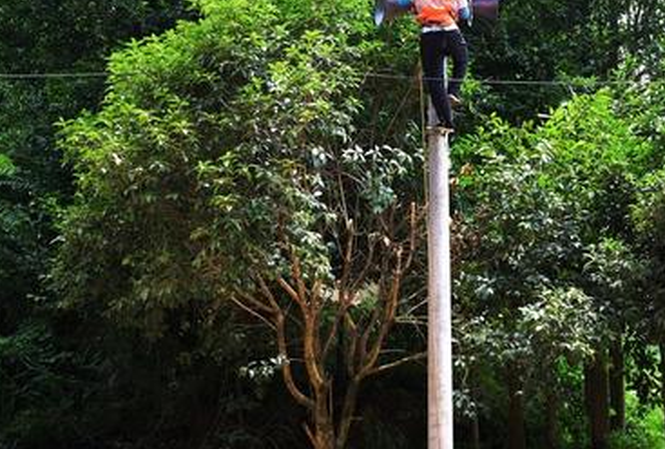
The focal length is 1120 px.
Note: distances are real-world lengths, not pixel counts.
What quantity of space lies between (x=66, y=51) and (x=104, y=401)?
4479 mm

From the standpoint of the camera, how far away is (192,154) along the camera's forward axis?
965cm

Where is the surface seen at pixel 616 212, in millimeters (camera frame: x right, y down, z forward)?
(2865, -118, 11180)

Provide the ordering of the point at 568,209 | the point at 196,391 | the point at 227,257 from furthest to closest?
the point at 196,391 → the point at 568,209 → the point at 227,257

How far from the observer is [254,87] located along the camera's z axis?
9.73 metres

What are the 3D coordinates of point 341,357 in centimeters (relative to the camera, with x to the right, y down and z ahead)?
(10, 151, 1268)

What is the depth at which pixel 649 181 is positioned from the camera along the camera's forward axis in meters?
10.5

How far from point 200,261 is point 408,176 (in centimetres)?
309

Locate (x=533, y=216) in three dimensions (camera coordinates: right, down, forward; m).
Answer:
(1.98, -0.08, 10.94)

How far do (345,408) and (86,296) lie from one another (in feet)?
9.14

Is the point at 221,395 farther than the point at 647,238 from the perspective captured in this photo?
Yes

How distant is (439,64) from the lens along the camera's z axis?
28.8 feet

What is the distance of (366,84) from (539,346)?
10.9ft

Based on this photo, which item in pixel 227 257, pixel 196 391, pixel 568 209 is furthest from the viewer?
pixel 196 391

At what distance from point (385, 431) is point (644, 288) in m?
3.77

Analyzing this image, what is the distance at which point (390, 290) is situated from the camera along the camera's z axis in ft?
36.4

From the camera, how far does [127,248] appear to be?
34.1 feet

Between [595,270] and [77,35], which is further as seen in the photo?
[77,35]

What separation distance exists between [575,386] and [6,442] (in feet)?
22.6

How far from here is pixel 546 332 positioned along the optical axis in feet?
32.6

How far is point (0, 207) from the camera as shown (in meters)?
13.6

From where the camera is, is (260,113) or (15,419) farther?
(15,419)

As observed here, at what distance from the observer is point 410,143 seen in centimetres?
1171
